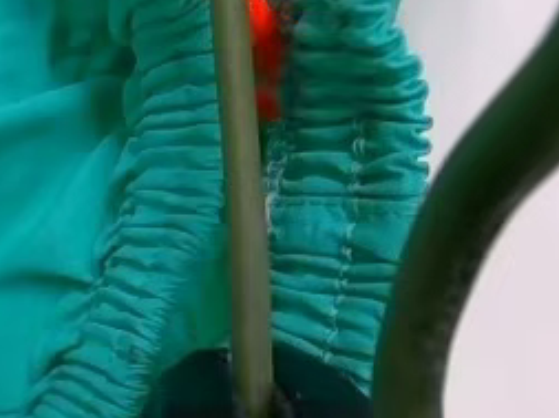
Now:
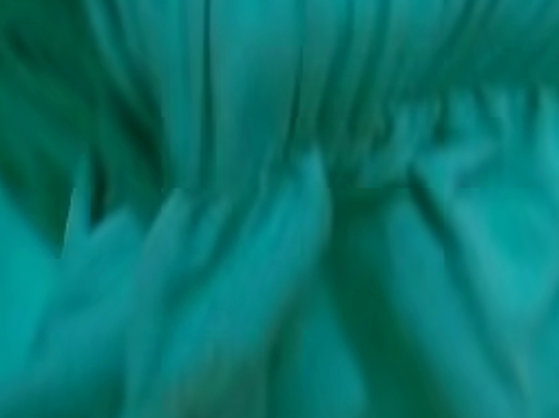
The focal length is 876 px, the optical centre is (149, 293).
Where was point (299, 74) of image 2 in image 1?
moved
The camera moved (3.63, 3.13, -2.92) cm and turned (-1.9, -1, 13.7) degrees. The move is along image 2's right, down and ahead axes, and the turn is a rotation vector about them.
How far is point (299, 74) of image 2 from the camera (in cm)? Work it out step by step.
Same point in image 1: it moved, so can't triangulate
Depth by eye: about 7.3 cm
